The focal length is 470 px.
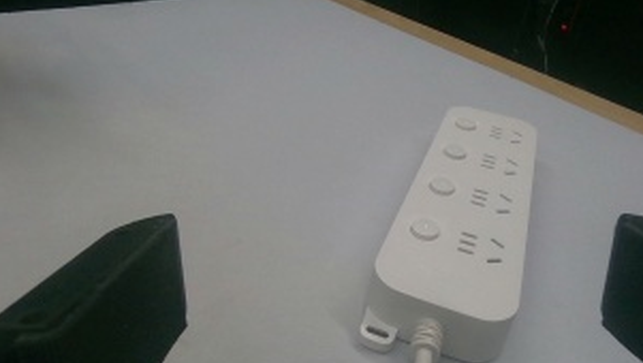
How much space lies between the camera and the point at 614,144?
1.271ft

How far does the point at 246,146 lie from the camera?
13.39 inches

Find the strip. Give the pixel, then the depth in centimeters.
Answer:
(458, 229), 23.1 centimeters

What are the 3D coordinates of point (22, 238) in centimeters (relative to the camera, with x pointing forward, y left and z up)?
(25.0, 15.8, -3.0)

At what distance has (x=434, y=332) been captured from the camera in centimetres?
18.9

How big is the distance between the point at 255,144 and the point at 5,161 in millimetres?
159

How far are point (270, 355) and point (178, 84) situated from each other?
0.930 ft

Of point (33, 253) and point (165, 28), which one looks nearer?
point (33, 253)

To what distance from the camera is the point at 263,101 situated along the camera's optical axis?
400mm

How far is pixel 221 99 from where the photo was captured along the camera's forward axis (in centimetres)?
39.6

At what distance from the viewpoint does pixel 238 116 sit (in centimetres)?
37.4

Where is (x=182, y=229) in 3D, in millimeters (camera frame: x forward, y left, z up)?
(264, 78, -27)

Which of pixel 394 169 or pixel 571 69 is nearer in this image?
pixel 394 169

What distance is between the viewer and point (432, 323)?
0.192 meters

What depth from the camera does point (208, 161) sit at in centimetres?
32.1

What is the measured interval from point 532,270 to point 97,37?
0.458 meters

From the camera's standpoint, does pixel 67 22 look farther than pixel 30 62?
Yes

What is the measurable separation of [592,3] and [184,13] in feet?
6.186
